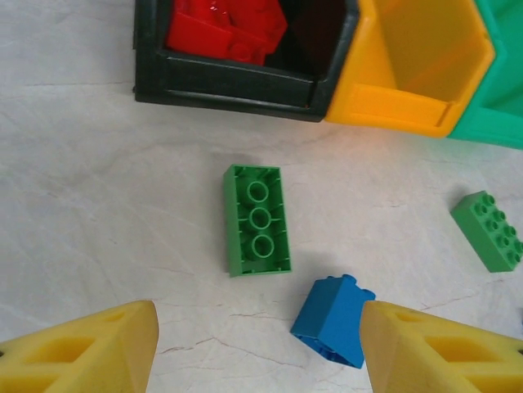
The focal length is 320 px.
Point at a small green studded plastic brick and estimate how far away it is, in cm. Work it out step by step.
Position in the image: (493, 237)
Edges: (471, 245), (506, 221)
Size in the image = √((506 − 471)² + (245 − 221)²) = 42 px
True size ≈ 3.5 cm
Depth = focal length × true size / size in the image = 320 × 3.5 / 42 = 26.7 cm
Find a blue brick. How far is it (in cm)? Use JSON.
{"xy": [325, 327], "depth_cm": 17.1}
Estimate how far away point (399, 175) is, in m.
0.270
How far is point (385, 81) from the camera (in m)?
0.294
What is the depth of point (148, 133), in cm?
19.7
